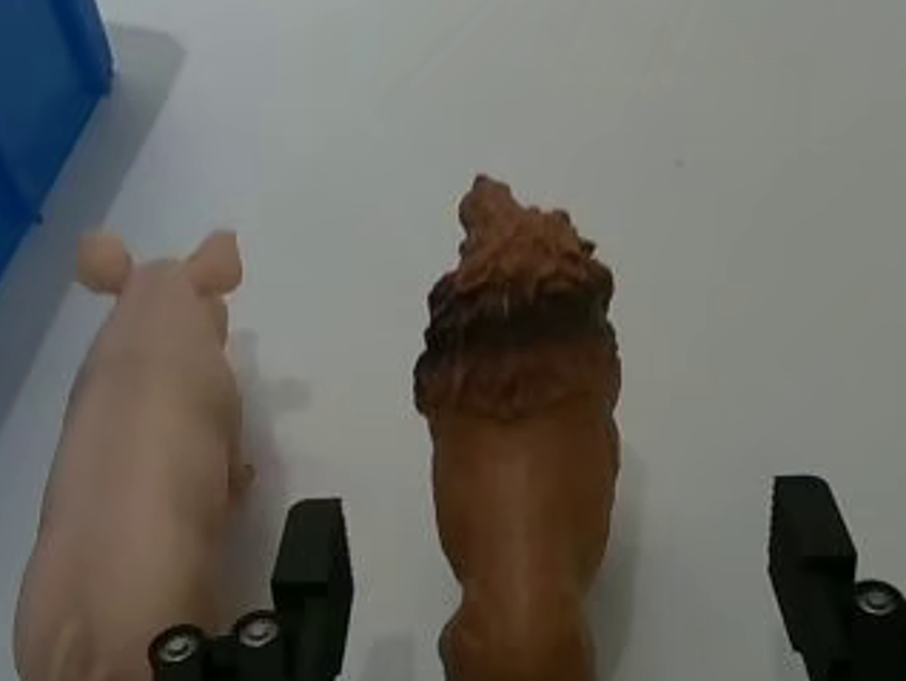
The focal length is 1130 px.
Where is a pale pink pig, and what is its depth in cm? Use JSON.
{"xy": [149, 471], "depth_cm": 17.5}
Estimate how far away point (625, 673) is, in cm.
20.1
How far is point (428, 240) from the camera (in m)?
0.27
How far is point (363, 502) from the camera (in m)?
0.22
